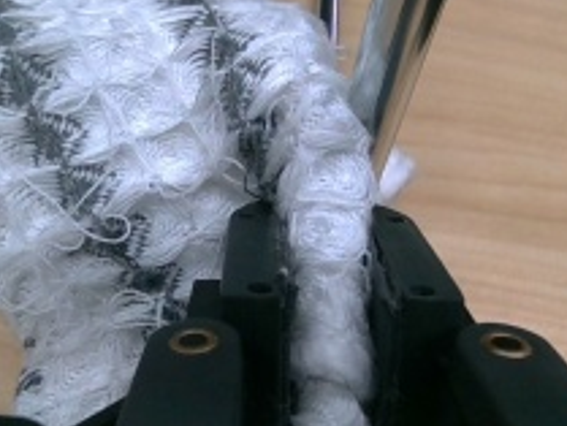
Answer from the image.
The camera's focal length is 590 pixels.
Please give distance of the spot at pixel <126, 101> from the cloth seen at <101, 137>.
0.3 inches
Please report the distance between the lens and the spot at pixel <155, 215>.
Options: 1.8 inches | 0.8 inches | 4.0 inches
4.0 inches
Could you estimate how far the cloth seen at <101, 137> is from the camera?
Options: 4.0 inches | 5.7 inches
4.0 inches
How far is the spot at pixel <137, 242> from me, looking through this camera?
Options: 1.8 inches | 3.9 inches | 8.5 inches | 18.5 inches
3.9 inches
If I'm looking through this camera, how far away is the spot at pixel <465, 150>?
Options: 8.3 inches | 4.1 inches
8.3 inches
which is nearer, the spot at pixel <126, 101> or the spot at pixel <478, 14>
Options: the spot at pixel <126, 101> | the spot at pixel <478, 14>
the spot at pixel <126, 101>
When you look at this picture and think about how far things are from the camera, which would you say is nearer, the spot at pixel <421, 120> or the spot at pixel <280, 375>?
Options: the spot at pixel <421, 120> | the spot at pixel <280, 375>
the spot at pixel <280, 375>
